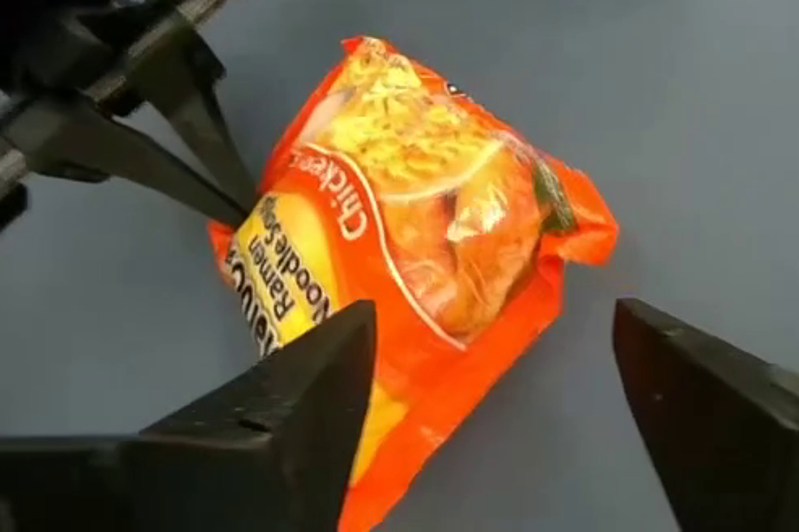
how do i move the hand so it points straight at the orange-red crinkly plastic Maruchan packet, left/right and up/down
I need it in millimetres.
19 mm left, then 11 mm up
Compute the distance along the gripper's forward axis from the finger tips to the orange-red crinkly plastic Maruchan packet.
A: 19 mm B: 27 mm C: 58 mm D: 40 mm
D
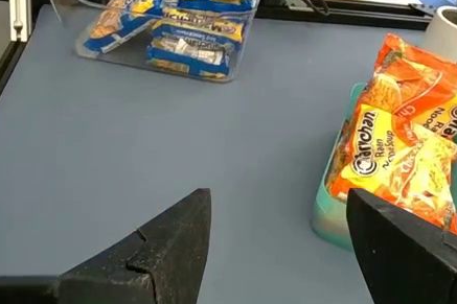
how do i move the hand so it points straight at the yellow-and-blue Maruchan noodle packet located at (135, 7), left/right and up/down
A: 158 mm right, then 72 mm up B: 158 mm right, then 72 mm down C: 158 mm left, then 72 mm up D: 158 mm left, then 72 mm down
C
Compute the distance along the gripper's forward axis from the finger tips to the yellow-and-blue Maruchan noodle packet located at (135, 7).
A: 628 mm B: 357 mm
B
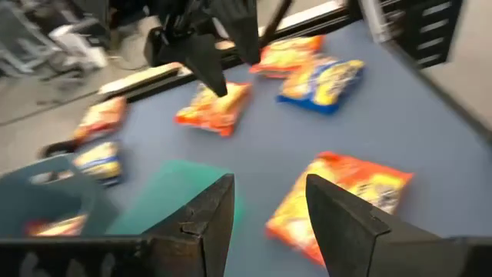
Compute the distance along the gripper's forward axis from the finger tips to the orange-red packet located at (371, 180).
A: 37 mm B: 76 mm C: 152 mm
C
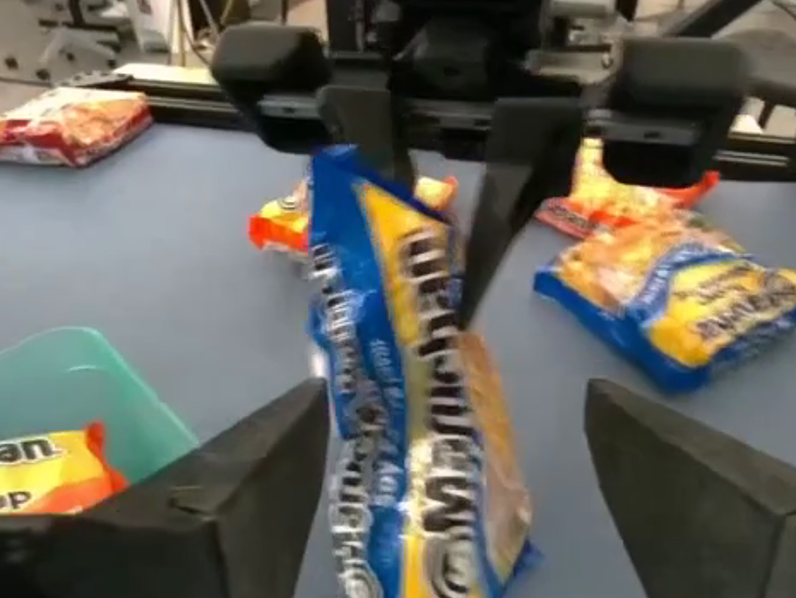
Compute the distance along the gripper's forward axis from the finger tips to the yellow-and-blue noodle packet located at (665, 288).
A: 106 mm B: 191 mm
B
